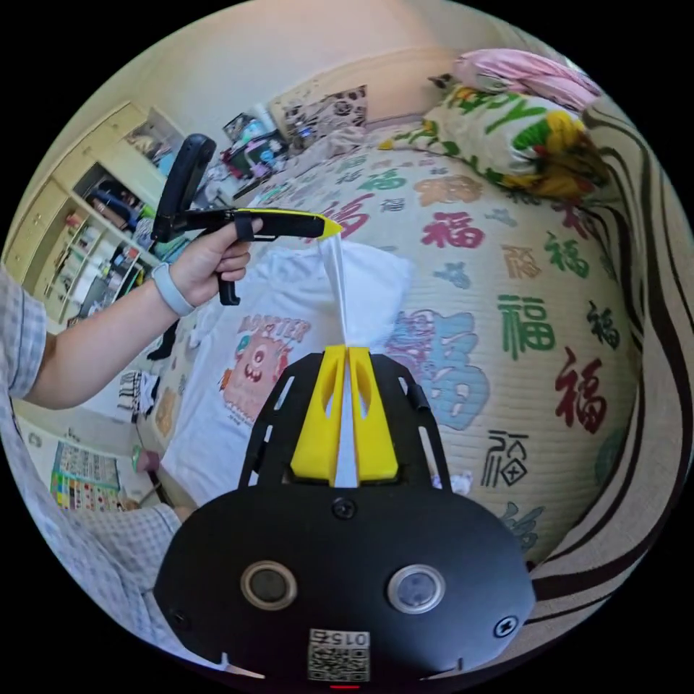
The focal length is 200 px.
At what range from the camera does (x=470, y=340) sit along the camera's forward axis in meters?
0.24

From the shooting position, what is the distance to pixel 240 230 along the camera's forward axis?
0.588 ft

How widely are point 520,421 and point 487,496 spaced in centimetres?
9.7

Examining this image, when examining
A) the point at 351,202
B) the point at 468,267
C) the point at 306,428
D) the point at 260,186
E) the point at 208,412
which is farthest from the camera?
the point at 260,186

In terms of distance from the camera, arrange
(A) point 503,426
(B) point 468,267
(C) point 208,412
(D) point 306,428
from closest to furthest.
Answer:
(D) point 306,428 < (A) point 503,426 < (B) point 468,267 < (C) point 208,412

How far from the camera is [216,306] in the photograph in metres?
0.56

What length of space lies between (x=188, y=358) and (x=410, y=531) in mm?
722

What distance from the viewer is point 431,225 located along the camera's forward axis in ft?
1.11

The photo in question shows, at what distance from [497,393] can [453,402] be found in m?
0.06

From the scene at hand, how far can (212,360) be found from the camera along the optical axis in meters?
0.45

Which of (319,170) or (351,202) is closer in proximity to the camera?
(351,202)

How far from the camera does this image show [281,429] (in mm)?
70

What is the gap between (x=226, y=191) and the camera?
1.31m

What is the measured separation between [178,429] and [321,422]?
2.037 ft

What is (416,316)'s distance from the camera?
280mm

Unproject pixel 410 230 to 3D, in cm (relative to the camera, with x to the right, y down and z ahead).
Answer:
(12.1, -24.2, 35.1)

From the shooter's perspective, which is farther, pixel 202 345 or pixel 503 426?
pixel 202 345

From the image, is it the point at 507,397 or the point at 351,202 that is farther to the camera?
the point at 351,202

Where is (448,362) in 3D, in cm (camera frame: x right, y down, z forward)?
(12.7, 1.3, 24.2)

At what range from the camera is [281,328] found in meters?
0.37

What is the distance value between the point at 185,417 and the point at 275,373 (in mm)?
355

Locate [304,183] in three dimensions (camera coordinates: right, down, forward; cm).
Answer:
(-20.6, -78.2, 73.6)

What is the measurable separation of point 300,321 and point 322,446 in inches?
12.56
